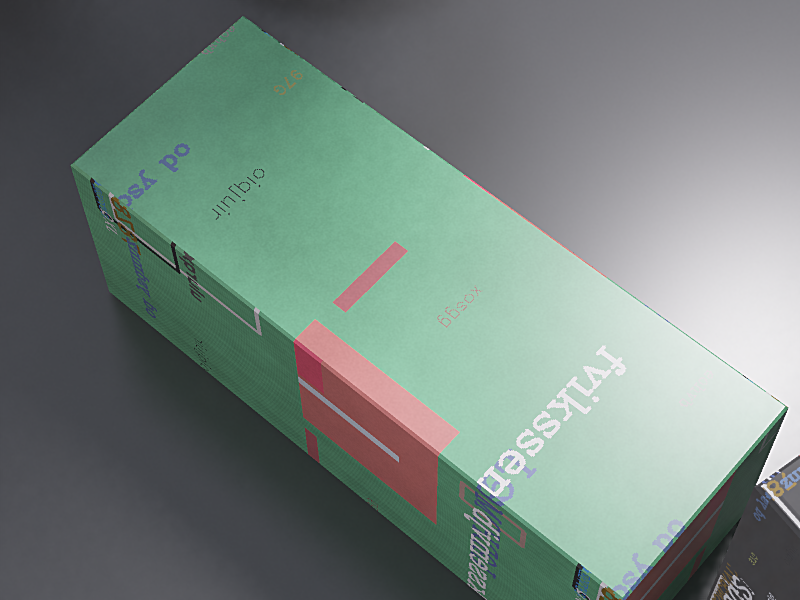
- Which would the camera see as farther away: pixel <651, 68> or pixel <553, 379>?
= pixel <651, 68>
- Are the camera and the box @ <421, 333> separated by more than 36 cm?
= yes
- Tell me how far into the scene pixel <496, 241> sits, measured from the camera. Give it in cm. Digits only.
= 47.7
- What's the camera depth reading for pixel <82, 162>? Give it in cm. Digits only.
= 49.0
